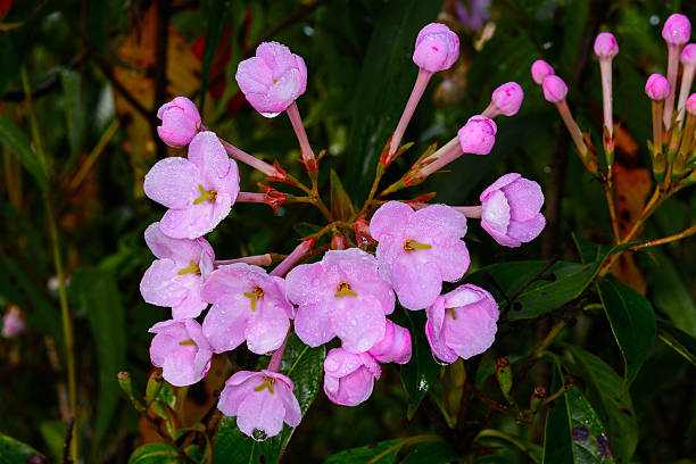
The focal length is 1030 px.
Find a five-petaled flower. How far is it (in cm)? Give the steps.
Pixel: (195, 188)
Opposite edges: (170, 235), (218, 139)
Apparent span = sqrt((218 - 170)**2 + (235 - 139)**2) = 107 px
Real span ~ 3.3 cm
Distance from the camera = focal length * real span / apparent span = 1030 * 3.3 / 107 = 31.8 cm
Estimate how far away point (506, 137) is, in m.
0.466
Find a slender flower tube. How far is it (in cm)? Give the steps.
Pixel: (429, 64)
Opposite edges: (386, 164), (445, 25)
Apparent span = sqrt((445 - 386)**2 + (164 - 25)**2) = 151 px
Real span ~ 4.8 cm
Distance from the camera = focal length * real span / apparent span = 1030 * 4.8 / 151 = 32.7 cm
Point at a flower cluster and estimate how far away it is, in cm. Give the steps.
Pixel: (341, 272)
Opposite edges: (150, 303), (536, 183)
Apparent span = sqrt((536 - 150)**2 + (303 - 183)**2) = 404 px
Real span ~ 12.0 cm
Distance from the camera = focal length * real span / apparent span = 1030 * 12.0 / 404 = 30.6 cm
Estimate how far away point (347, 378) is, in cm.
30.2
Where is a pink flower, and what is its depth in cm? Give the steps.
Pixel: (340, 299)
Opposite edges: (287, 276), (386, 320)
Apparent span = sqrt((386 - 287)**2 + (320 - 276)**2) = 108 px
Real span ~ 3.1 cm
Distance from the camera = focal length * real span / apparent span = 1030 * 3.1 / 108 = 29.6 cm
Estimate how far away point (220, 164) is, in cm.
30.9
